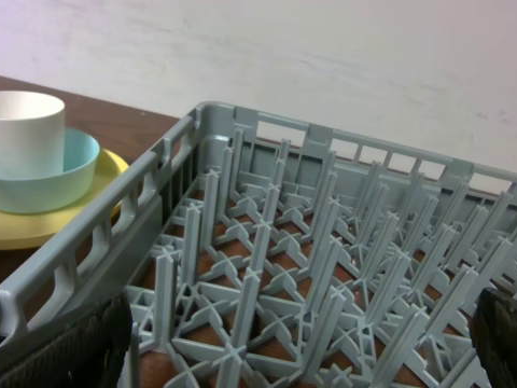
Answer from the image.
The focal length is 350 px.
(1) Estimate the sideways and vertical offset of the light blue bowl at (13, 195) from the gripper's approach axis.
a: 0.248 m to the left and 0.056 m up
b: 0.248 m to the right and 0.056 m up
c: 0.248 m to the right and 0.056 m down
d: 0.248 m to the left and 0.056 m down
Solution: d: 0.248 m to the left and 0.056 m down
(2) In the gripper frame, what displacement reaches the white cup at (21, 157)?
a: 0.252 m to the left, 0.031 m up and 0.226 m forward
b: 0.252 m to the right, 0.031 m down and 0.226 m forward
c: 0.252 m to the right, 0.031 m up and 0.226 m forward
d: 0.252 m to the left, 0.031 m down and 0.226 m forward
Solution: d: 0.252 m to the left, 0.031 m down and 0.226 m forward
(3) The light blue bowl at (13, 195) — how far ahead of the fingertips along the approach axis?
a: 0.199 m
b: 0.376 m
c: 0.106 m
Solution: a: 0.199 m
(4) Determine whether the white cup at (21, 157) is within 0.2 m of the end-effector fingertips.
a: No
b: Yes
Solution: a: No
